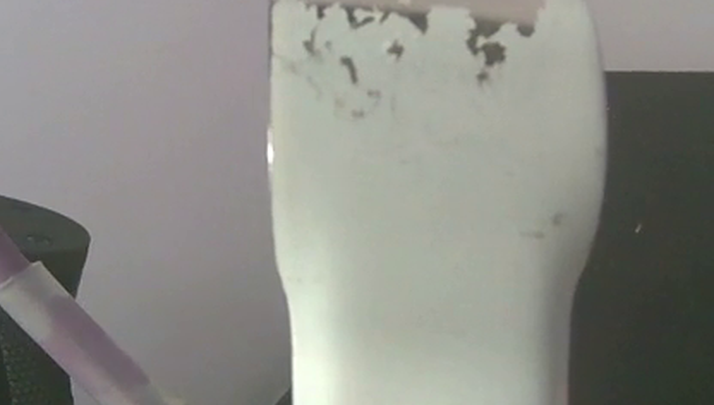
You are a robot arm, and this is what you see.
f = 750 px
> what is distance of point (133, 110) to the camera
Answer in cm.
57.3 cm.
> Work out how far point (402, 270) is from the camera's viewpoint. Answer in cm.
5.2 cm.
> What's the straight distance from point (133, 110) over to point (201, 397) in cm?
24.6 cm.
